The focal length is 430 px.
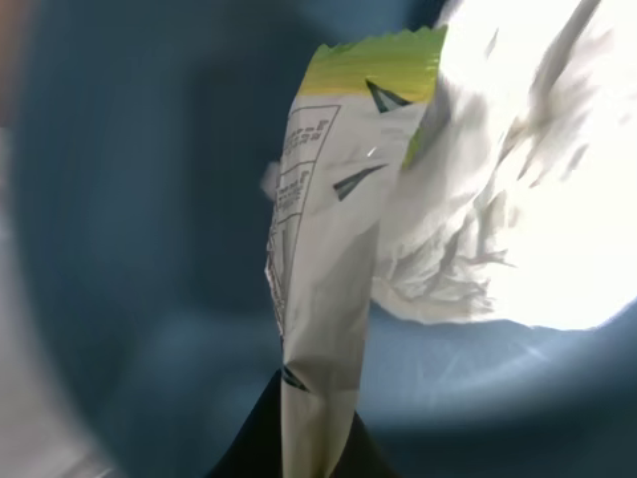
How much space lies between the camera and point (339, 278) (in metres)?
0.080

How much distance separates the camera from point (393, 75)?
0.285 ft

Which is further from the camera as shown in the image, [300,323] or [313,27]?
[313,27]

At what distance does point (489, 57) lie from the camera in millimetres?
107

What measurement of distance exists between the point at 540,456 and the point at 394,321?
0.181 feet

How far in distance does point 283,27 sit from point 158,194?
69 mm

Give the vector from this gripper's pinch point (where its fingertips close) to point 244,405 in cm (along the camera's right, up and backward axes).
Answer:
(-2.1, -2.5, -5.7)

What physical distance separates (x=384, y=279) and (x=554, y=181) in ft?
0.162

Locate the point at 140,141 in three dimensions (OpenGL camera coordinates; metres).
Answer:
(-0.063, 0.034, -0.148)

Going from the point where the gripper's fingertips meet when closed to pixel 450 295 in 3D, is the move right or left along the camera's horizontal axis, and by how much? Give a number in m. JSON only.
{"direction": "right", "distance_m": 0.041}

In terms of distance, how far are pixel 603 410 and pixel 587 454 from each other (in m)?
0.013

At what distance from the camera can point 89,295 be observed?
0.162 meters

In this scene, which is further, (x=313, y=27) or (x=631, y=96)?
(x=313, y=27)

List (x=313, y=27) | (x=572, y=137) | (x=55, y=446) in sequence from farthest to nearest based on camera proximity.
(x=55, y=446), (x=313, y=27), (x=572, y=137)

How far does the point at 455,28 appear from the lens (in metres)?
0.107

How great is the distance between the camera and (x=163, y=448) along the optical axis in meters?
0.165

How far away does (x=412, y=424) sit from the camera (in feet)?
0.467

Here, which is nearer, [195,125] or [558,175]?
[558,175]

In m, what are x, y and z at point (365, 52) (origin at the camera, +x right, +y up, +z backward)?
(0.010, 0.040, -0.094)

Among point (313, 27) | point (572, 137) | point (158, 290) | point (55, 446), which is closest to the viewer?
point (572, 137)

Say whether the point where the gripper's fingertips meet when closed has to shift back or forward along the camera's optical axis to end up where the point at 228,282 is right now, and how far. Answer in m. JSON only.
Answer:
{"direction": "forward", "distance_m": 0.053}

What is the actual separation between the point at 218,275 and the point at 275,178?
39 mm

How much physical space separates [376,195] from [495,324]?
7.9cm

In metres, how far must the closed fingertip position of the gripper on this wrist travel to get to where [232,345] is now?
0.062

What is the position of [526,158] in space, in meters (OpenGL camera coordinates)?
(0.050, 0.019, -0.106)

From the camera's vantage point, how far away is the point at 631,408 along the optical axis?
0.119m

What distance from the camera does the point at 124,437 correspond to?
0.168 metres
